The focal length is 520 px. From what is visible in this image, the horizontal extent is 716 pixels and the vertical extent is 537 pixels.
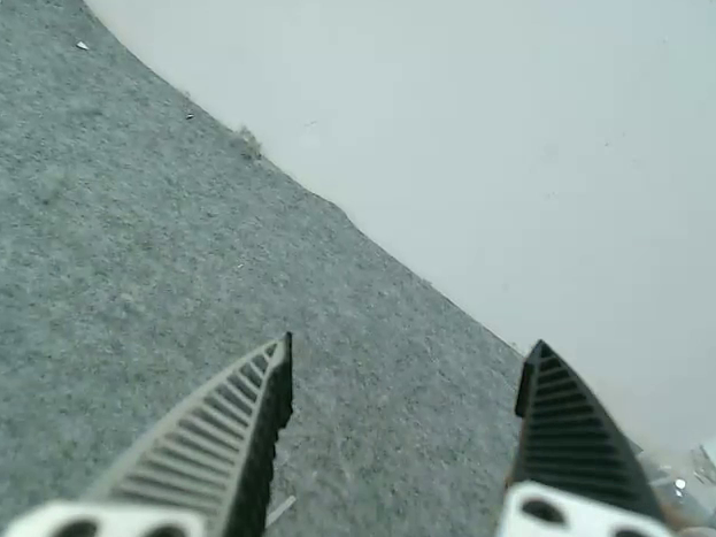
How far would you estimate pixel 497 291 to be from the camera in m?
0.477

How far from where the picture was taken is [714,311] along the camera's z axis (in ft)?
1.372

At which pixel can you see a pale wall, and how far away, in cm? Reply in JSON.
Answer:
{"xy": [505, 127], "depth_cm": 41.6}

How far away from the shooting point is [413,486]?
0.809 ft

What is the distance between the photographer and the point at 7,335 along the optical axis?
197mm

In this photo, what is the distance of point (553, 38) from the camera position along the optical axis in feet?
1.244

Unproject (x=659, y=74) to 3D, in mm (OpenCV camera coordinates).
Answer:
(209, -135, 364)

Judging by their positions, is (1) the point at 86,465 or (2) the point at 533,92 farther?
(2) the point at 533,92

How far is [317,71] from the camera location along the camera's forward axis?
0.442m

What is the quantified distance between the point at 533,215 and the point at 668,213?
9.7cm

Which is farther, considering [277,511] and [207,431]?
[277,511]

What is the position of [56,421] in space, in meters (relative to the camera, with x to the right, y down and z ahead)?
(-0.108, 0.055, 0.185)

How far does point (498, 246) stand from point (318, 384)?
0.261 metres

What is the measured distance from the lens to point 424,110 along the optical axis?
0.429 meters

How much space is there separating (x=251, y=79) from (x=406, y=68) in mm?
138

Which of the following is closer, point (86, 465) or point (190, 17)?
point (86, 465)

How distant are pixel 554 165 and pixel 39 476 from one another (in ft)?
1.276

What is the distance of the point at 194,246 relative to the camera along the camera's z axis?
280 millimetres
